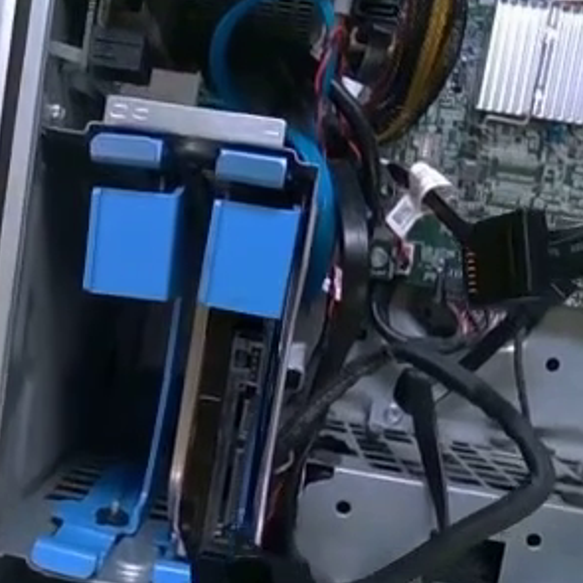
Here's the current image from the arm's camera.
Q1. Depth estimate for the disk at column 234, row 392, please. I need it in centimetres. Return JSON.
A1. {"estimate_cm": 19.8}

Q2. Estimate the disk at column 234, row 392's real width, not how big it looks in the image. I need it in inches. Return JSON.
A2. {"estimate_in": 0.9}

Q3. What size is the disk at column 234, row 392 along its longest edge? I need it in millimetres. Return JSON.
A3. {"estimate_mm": 58}

